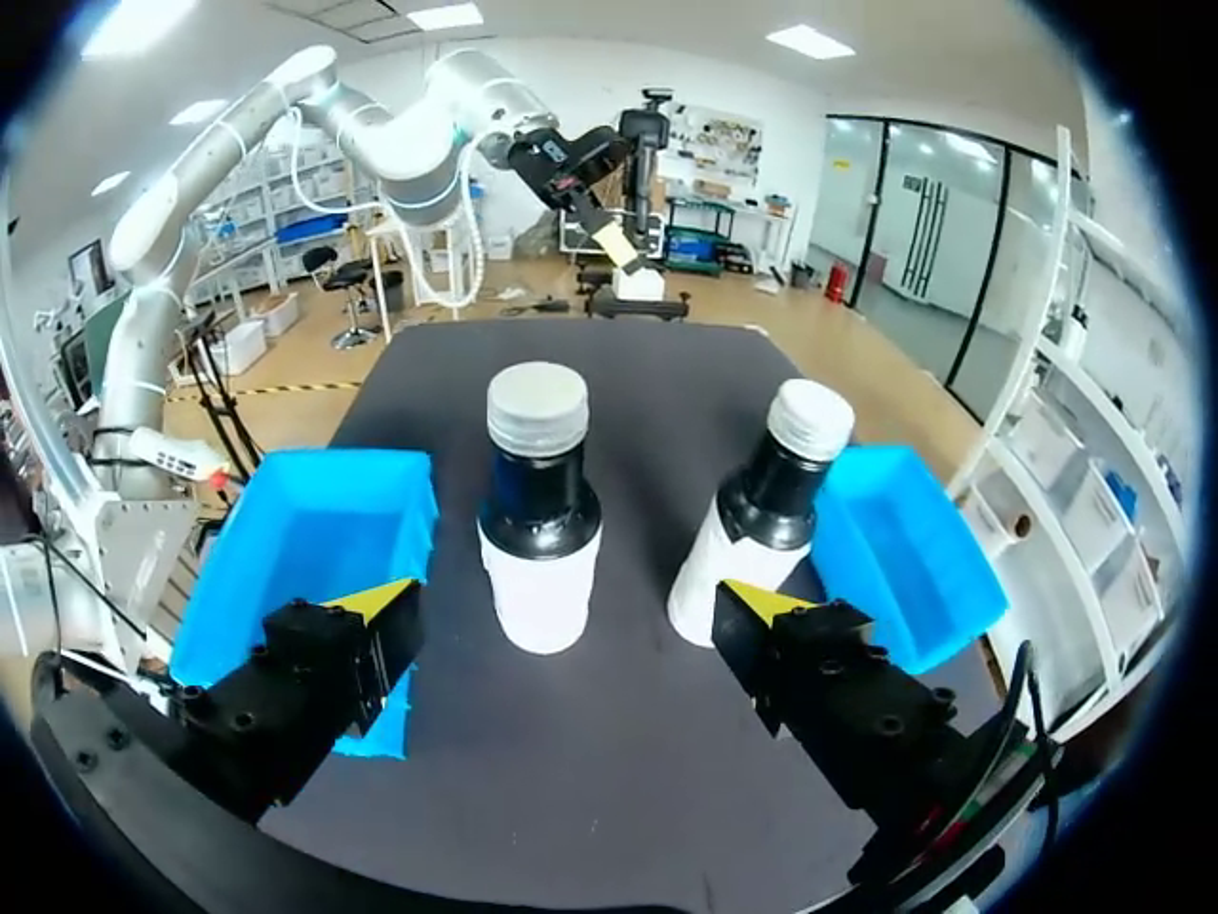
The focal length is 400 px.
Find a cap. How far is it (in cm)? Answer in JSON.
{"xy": [535, 398], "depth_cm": 14.6}
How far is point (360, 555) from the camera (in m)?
0.294
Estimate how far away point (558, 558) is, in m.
0.177
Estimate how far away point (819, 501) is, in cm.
32.3
